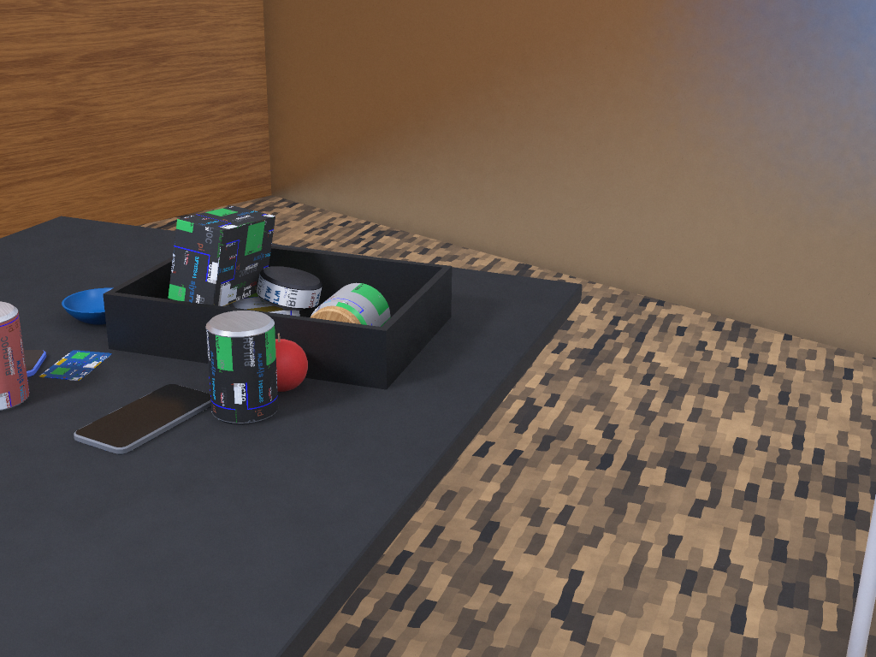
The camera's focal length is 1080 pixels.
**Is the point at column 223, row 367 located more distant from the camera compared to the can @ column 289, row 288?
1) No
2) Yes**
1

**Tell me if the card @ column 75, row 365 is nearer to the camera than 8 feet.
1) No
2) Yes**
2

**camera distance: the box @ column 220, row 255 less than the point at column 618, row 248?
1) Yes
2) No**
1

